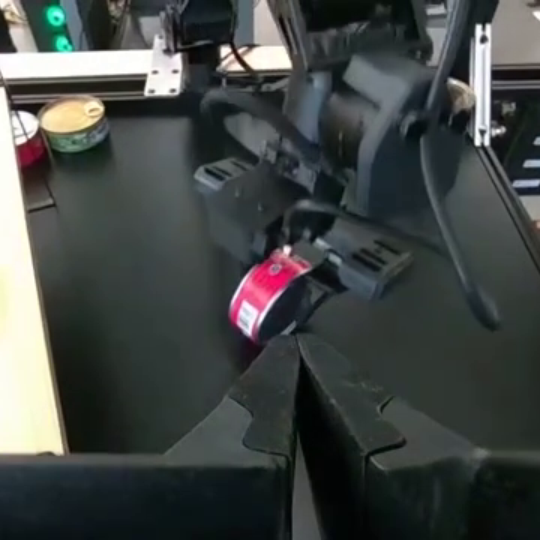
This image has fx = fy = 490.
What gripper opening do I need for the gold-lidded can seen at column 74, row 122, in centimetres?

The breadth of the gold-lidded can seen at column 74, row 122 is about 8.1 centimetres.

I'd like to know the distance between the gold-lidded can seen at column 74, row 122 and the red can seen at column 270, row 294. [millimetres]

The segment joining the gold-lidded can seen at column 74, row 122 and the red can seen at column 270, row 294 has a length of 450 millimetres.

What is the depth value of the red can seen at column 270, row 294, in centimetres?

In camera coordinates, the red can seen at column 270, row 294 has a depth of 33.5 centimetres.

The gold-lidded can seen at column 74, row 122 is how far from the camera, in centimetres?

The distance between the lens and the gold-lidded can seen at column 74, row 122 is 64.1 centimetres.

